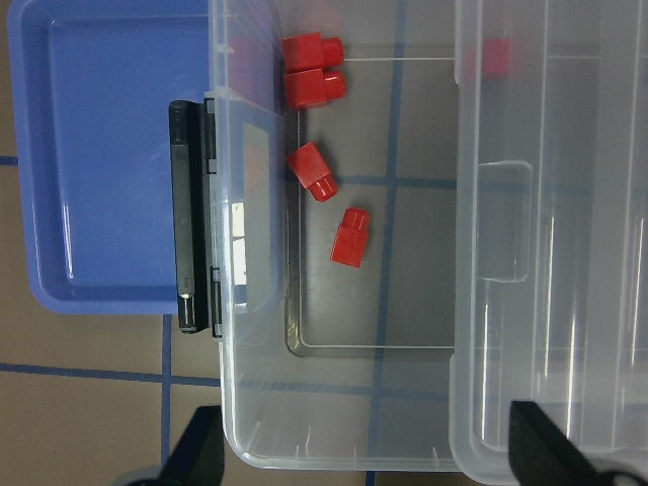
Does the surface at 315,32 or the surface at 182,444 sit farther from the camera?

surface at 315,32

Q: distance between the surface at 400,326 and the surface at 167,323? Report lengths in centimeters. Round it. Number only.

26

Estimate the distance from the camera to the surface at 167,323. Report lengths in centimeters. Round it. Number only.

53

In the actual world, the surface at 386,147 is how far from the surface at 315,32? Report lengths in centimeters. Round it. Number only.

13

